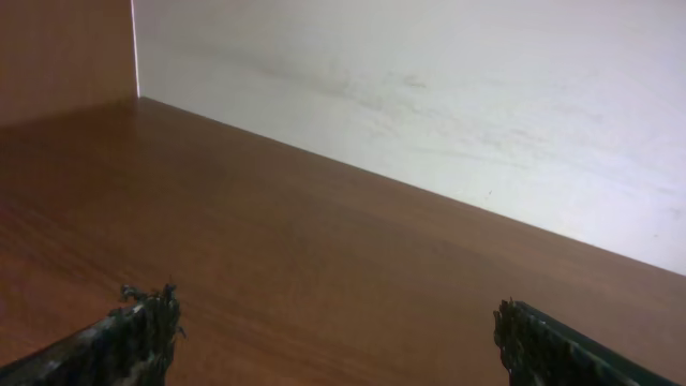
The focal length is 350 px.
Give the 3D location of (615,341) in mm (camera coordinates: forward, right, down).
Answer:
(391, 309, 168)

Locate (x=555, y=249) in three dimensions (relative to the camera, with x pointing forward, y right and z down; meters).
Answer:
(0.546, 0.335, 0.088)

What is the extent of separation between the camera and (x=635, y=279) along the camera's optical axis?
1.725ft

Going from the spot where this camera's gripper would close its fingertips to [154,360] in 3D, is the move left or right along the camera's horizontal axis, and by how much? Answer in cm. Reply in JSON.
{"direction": "left", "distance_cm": 4.7}

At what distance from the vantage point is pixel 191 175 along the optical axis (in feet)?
1.584

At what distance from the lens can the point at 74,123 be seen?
1.746 feet

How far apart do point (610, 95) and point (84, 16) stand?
81.9 cm

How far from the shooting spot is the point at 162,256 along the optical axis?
1.119 ft

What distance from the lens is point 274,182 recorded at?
52.0 centimetres

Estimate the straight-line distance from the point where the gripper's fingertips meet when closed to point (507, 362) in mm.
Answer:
49

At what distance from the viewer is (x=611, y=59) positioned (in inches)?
18.83

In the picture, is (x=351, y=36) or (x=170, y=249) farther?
(x=351, y=36)

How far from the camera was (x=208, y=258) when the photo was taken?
0.354m

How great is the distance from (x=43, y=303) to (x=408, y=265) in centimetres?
35.1

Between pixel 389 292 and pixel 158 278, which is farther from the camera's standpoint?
pixel 389 292

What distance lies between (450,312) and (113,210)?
386 mm

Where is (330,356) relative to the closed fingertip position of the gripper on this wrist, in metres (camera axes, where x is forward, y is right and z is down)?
(0.195, -0.010, 0.103)

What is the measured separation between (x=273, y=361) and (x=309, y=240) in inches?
6.53

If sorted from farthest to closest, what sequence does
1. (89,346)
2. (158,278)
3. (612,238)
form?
(612,238), (158,278), (89,346)

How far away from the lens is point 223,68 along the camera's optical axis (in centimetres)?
62.9

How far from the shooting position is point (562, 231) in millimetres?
596

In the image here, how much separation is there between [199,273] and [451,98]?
44.3 cm

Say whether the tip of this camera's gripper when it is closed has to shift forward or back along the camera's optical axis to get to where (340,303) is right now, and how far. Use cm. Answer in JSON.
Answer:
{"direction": "forward", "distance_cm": 24.9}

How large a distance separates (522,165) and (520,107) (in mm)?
96

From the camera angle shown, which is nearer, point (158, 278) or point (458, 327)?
point (158, 278)

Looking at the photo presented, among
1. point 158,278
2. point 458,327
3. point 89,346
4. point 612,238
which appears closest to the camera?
point 89,346

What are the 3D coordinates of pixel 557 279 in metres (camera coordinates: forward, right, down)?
(0.475, 0.294, 0.118)
